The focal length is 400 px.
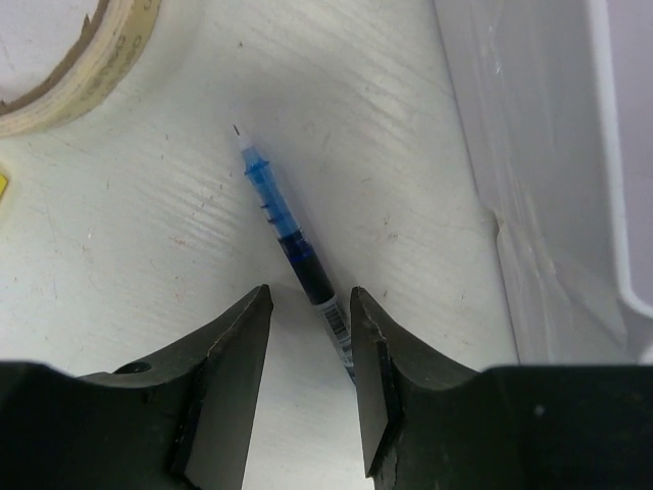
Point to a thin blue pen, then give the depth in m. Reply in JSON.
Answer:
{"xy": [287, 230], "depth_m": 0.135}

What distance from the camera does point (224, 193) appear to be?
0.135 meters

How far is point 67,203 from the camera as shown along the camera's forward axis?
0.134m

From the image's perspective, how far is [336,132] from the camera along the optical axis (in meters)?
0.129

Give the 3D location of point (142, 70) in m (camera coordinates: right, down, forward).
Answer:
(-0.056, -0.055, 0.120)

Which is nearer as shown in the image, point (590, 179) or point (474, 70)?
point (590, 179)

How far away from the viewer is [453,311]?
15.6 cm

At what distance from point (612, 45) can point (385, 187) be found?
0.077m

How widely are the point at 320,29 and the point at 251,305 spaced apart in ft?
0.278

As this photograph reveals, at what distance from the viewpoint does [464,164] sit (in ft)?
0.446

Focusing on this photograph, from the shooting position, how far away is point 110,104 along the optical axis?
0.123 meters

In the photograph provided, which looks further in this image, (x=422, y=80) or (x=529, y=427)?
(x=422, y=80)

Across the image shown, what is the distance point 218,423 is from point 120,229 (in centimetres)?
8.7

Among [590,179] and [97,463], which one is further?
[590,179]

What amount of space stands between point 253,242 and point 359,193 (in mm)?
41

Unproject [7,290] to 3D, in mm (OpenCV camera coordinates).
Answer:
(-117, 14, 144)

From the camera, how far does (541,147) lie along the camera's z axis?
0.086 metres

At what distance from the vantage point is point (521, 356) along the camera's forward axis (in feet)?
0.524
